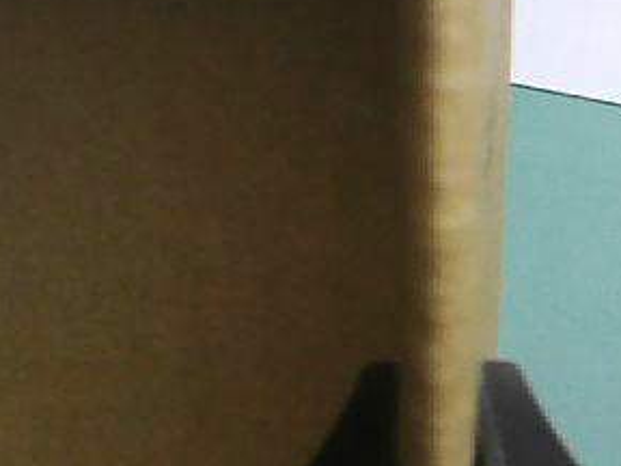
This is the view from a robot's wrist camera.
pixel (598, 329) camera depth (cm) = 49.4
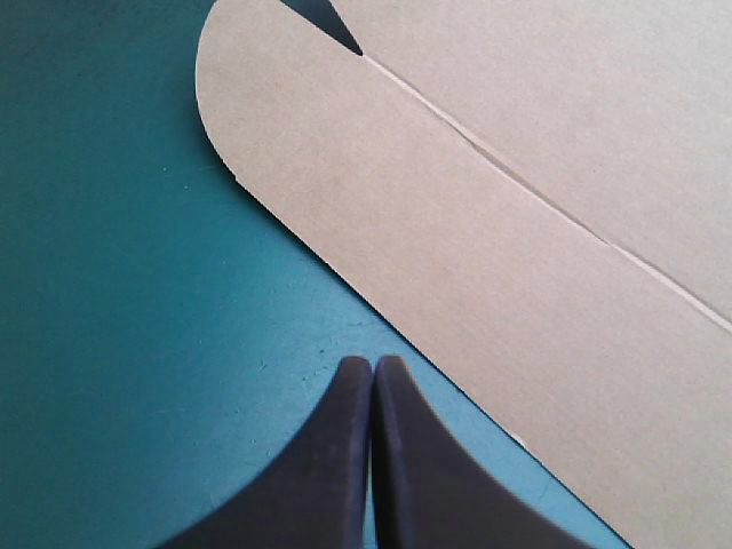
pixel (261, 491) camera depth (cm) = 7.1
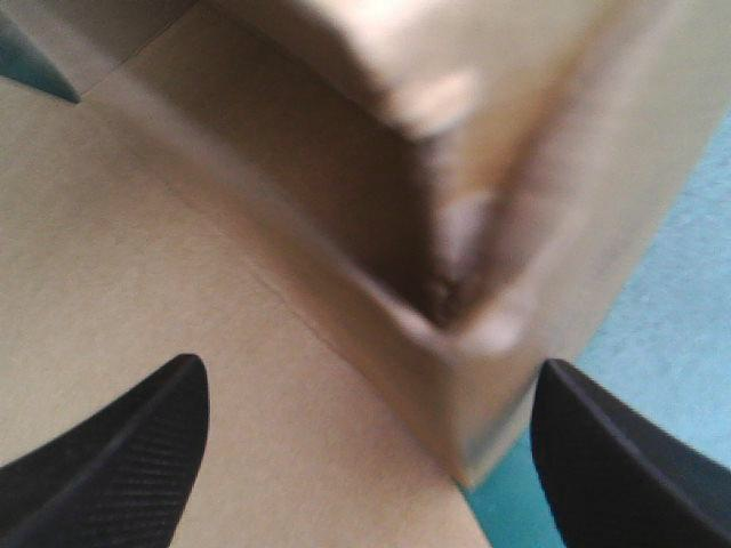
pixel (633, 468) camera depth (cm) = 8.1
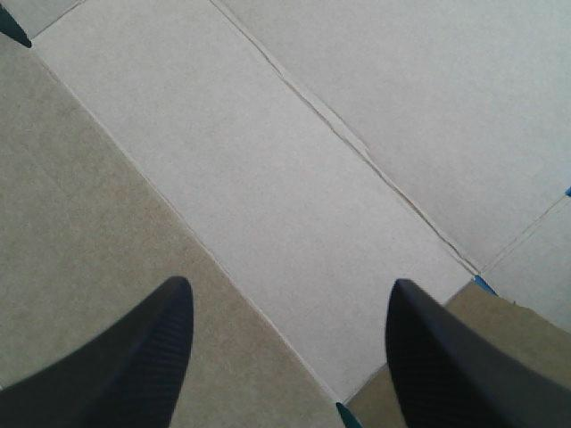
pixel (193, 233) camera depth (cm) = 26.2
